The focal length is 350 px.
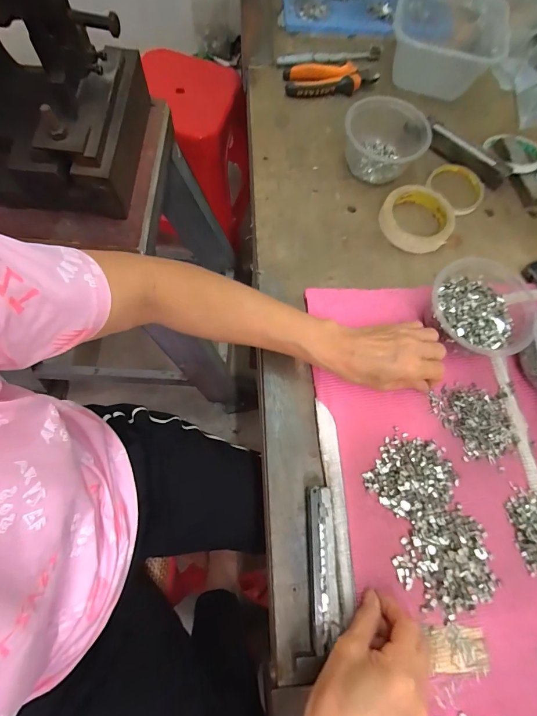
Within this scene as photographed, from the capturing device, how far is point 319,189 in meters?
0.499

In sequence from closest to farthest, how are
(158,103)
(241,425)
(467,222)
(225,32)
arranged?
(467,222), (158,103), (241,425), (225,32)

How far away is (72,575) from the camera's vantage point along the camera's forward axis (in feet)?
1.113

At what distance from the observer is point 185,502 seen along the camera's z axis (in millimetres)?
544

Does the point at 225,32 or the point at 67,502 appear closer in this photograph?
the point at 67,502

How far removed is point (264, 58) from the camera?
565 millimetres

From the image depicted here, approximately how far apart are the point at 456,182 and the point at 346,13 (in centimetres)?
38.1

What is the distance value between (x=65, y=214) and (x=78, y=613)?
0.495 metres

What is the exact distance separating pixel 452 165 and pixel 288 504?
20.98 inches

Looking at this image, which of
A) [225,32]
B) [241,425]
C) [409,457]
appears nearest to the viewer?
[409,457]

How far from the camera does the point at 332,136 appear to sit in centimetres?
54.0

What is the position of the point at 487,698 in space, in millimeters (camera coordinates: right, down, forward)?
(198, 307, 312)

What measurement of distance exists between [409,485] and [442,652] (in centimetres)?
14.7

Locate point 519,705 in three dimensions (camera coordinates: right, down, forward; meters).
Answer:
(0.227, 0.314, 0.312)

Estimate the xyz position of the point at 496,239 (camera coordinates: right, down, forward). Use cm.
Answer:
(32.4, -16.8, 49.1)

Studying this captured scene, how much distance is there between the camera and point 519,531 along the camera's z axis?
13.95 inches

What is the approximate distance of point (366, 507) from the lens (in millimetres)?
359

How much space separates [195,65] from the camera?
35.36 inches

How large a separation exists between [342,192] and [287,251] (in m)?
0.136

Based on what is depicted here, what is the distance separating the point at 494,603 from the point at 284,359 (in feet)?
1.057

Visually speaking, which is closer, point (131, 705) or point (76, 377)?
point (131, 705)

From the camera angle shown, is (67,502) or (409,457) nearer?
(67,502)

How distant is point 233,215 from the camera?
1100 mm
